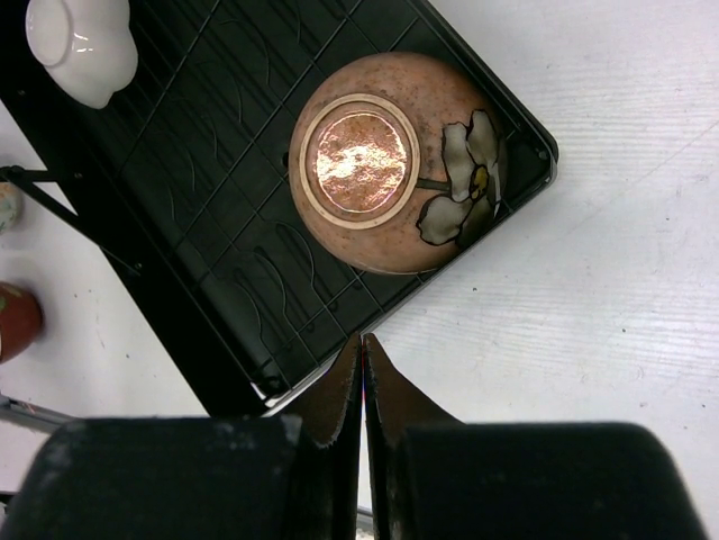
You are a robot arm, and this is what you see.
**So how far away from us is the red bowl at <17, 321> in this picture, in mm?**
roughly 539 millimeters

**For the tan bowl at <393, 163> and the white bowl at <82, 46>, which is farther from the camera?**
the white bowl

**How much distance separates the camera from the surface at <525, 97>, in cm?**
roughly 29.3 centimeters

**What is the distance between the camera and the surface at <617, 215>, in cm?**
roughly 28.4 centimeters

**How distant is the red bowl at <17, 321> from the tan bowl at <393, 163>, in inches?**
roughly 22.2 inches

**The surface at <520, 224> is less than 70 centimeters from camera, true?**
yes

